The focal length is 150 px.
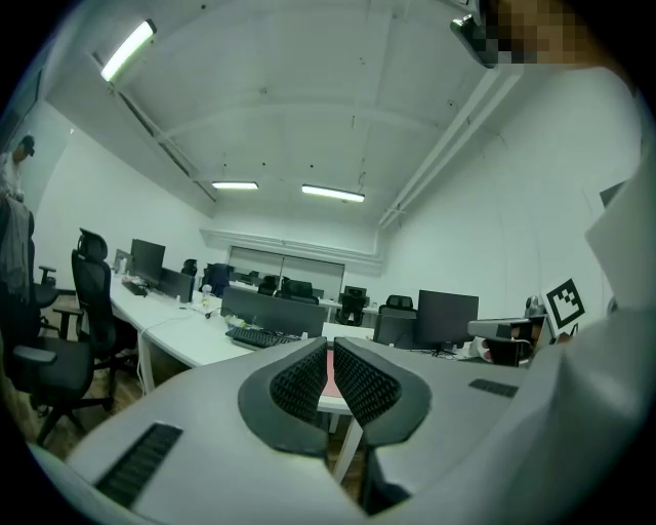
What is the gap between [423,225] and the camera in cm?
243.8

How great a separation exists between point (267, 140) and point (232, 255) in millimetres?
3465

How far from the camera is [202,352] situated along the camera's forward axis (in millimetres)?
529

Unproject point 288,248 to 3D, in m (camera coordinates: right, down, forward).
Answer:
(-1.155, -0.350, 4.167)

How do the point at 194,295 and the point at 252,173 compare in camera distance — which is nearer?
the point at 194,295

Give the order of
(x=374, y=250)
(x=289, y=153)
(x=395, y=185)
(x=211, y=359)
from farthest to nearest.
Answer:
(x=374, y=250), (x=395, y=185), (x=289, y=153), (x=211, y=359)

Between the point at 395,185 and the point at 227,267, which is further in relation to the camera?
the point at 395,185

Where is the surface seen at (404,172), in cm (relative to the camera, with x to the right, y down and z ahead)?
(140.7, -169.1, 255.2)

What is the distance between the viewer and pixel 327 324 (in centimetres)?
154.9

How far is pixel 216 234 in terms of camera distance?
379.5 centimetres

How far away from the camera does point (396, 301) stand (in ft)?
6.408

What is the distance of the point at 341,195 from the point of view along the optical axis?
8.950 feet

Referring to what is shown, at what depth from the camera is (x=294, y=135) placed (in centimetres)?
215.4

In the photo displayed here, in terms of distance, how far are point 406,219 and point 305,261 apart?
2.792 m

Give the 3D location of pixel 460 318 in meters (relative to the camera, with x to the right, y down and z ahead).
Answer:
(0.970, 0.426, 0.914)

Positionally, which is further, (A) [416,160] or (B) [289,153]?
(B) [289,153]

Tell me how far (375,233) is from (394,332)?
10.207 ft

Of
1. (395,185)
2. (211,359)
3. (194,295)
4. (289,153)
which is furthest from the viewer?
(395,185)

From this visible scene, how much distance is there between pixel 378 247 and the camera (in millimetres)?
3908

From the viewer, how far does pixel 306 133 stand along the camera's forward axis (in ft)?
6.889

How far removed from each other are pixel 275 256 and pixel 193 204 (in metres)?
2.876

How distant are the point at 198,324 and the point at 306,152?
3.022 meters

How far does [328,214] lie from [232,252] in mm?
3192
